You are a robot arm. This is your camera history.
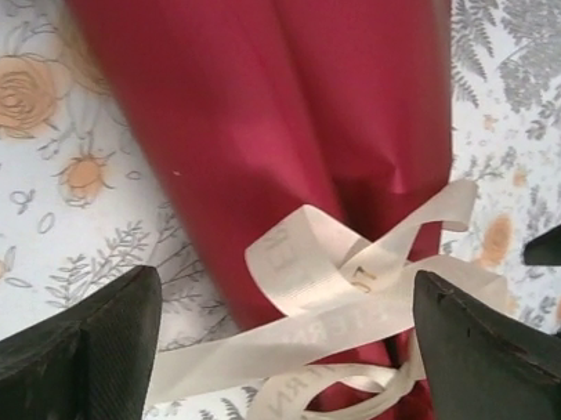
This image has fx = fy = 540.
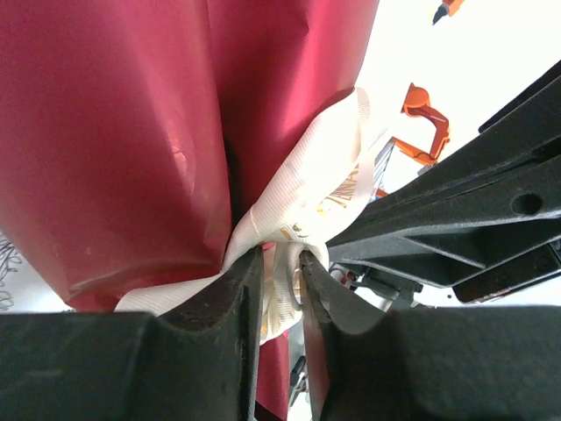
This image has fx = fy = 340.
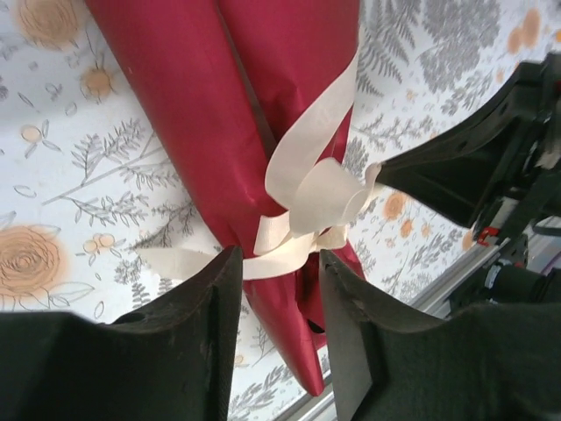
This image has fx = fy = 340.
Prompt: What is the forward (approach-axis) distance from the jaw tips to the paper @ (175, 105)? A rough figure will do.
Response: 9 cm.

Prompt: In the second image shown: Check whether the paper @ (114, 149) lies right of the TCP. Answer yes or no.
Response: No.

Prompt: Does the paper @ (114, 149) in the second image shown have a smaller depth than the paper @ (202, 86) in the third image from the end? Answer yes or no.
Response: Yes.

